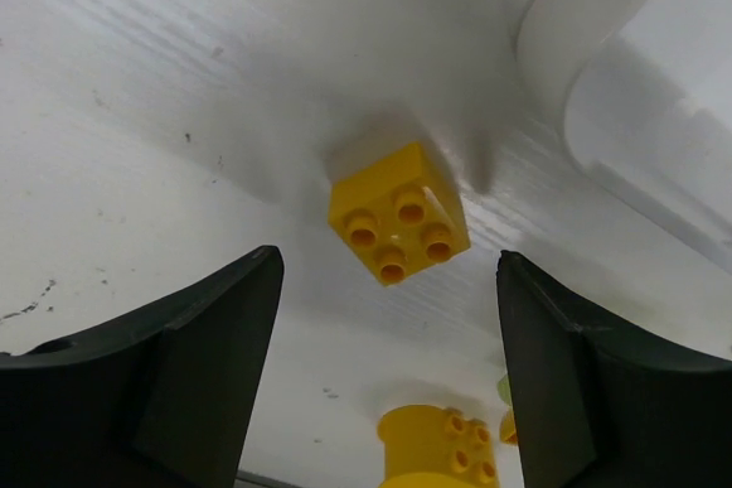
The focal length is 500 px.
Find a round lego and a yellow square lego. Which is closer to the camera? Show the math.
Round lego: pixel (435, 452), depth ≈ 21.2 cm
Yellow square lego: pixel (398, 212), depth ≈ 14.0 cm
Compare the depths: 14.0 < 21.2
Answer: yellow square lego
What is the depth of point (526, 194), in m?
0.16
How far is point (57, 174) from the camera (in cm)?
15.2
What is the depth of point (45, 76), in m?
0.13
